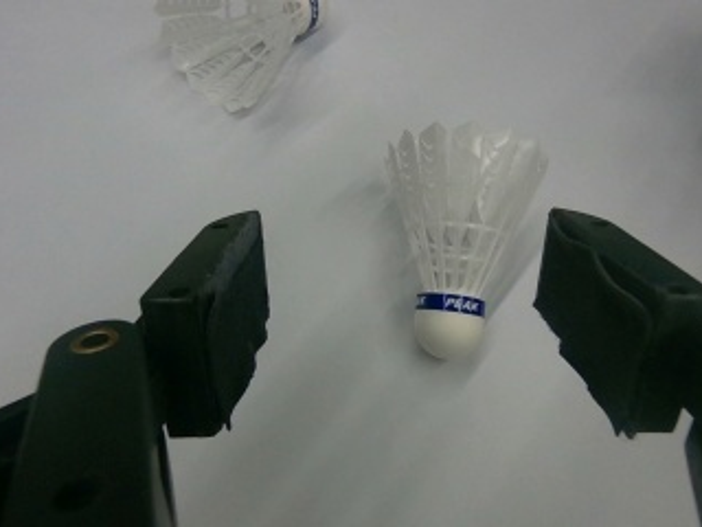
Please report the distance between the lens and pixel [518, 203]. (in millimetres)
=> About 173 millimetres from the camera.
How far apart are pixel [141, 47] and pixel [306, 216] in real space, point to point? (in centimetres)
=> Straight line: 12.6 centimetres.
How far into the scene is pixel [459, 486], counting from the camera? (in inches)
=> 6.6 inches or so.
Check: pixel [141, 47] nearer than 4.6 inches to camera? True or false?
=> False.
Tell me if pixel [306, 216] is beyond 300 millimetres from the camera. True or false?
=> False.
